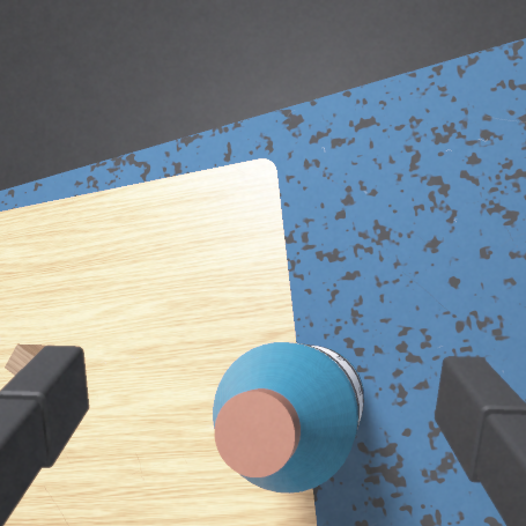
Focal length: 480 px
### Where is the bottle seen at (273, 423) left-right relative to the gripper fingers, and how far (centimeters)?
Right by 0.4cm

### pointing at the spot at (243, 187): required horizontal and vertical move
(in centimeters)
Left by 1.7cm, then up by 1.3cm

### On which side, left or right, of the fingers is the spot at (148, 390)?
Left

